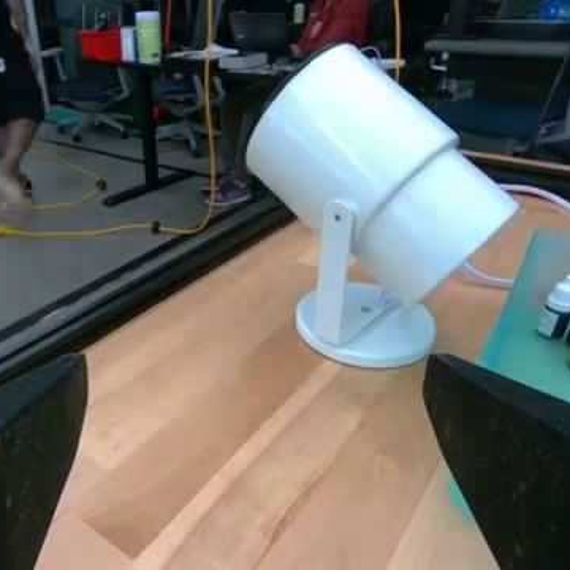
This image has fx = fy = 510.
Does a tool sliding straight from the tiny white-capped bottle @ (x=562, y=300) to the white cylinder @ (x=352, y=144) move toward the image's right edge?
no
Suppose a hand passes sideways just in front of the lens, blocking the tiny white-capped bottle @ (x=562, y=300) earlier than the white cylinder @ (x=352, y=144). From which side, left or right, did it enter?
right
